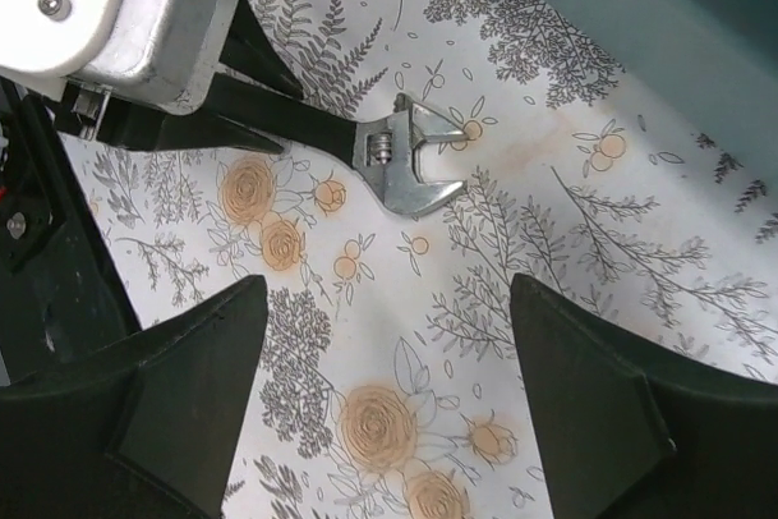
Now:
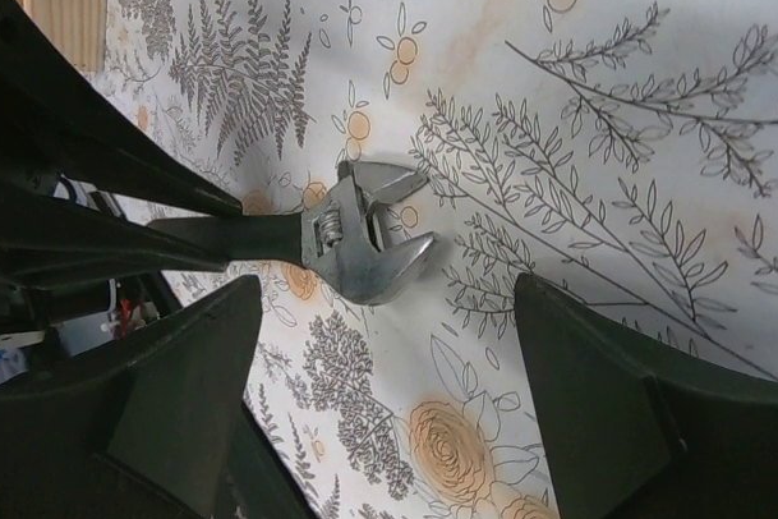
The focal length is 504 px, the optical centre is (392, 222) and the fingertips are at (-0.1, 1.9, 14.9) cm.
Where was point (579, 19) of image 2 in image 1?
[606, 180]
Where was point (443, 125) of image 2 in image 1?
[480, 196]
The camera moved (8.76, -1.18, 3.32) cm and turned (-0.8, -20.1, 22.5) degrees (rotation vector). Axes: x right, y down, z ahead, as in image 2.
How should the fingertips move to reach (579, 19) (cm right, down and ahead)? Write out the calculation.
Match in image 1: (606, 180)
Lens distortion: small
With the camera's turn undone = (606, 180) rotated by (0.8, 20.1, -22.5) degrees = (812, 23)
Disparity in x = 812 - 579 = 233 px
Pixels from centre = 812 - 392 = 420 px
Depth = (focal length × move right - pixels from centre × move ahead) / disparity = (504 × 8.76 - 420 × 3.32) / 233 = (4415.04 - 1394.4) / 233 = 3020.64 / 233 = 13.0 cm
Right of the camera = (x - centre x) × depth / focal length = (579 - 392) × 13.0 / 504 = 4.8 cm
Down from the camera = (y - centre y) × depth / focal length = (19 - 222) × 13.0 / 504 = -5.2 cm
Offset = (right, down, depth) - fingertips = (4.8, -5.2, 13.0) - (-0.1, 1.9, 14.9) = (4.9, -7.1, -1.9) cm
Between the fingers? no
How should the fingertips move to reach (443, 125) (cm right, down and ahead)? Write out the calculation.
Match in image 1: (480, 196)
Lens distortion: small
With the camera's turn undone = (480, 196) rotated by (0.8, 20.1, -22.5) degrees = (656, 112)
Disparity in x = 656 - 443 = 213 px
Pixels from centre = 656 - 392 = 264 px
Depth = (focal length × move right - pixels from centre × move ahead) / disparity = (504 × 8.76 - 264 × 3.32) / 213 = (4415.04 - 876.48) / 213 = 3538.56 / 213 = 16.6 cm
Right of the camera = (x - centre x) × depth / focal length = (443 - 392) × 16.6 / 504 = 1.7 cm
Down from the camera = (y - centre y) × depth / focal length = (125 - 222) × 16.6 / 504 = -3.2 cm
Offset = (right, down, depth) - fingertips = (1.7, -3.2, 16.6) - (-0.1, 1.9, 14.9) = (1.8, -5.1, 1.7) cm
Between the fingers? no
